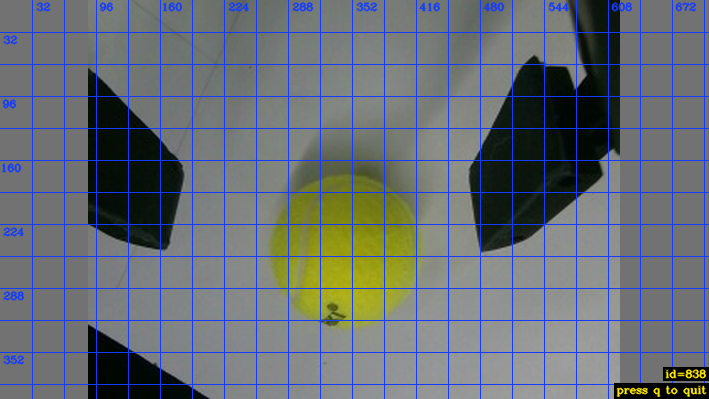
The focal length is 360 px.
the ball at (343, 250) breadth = 6.2 cm
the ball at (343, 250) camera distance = 13.3 cm
